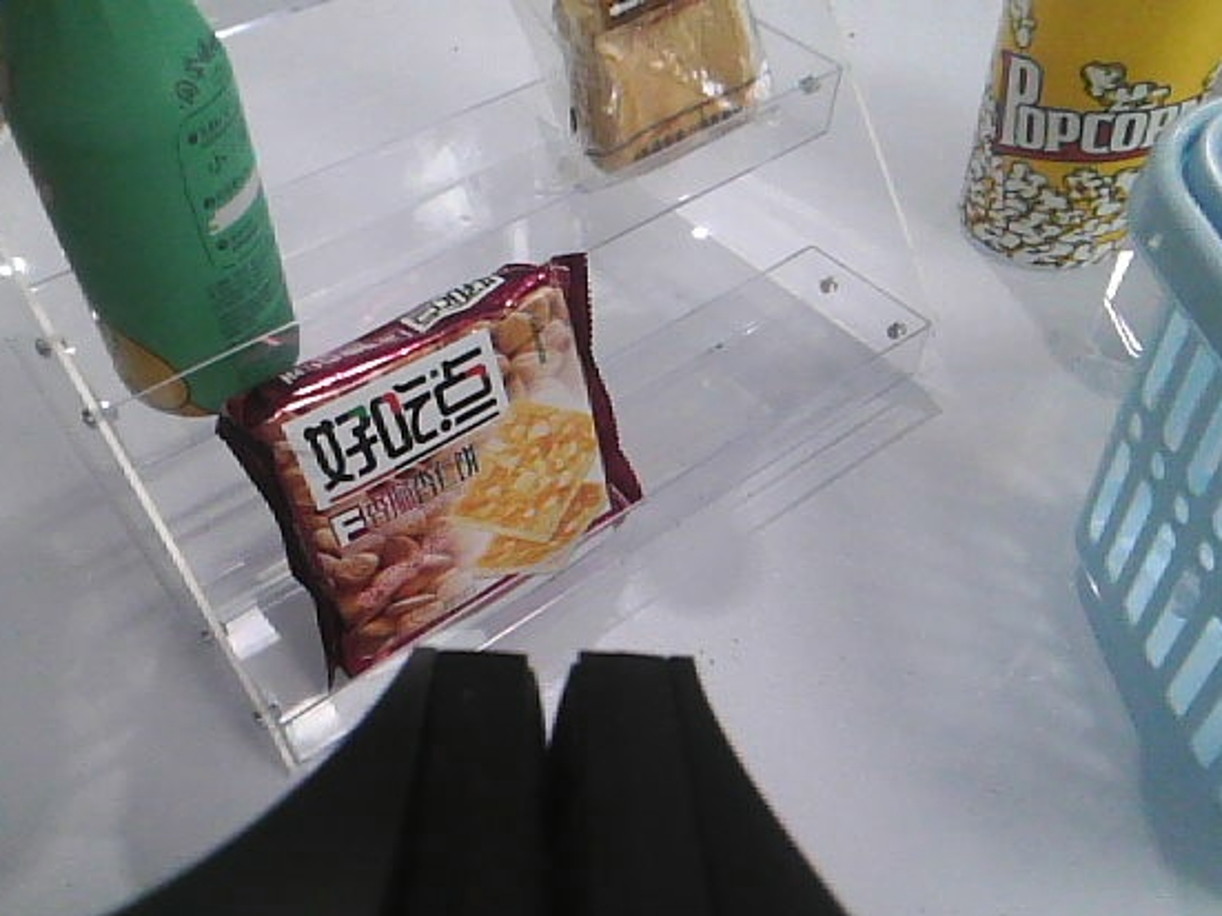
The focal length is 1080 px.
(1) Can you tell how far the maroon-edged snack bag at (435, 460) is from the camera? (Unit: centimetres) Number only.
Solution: 38.6
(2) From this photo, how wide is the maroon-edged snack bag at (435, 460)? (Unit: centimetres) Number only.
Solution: 13.6
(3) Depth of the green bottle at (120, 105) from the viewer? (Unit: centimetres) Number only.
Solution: 30.1
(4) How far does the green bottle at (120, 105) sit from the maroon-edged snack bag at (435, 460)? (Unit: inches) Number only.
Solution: 5.9
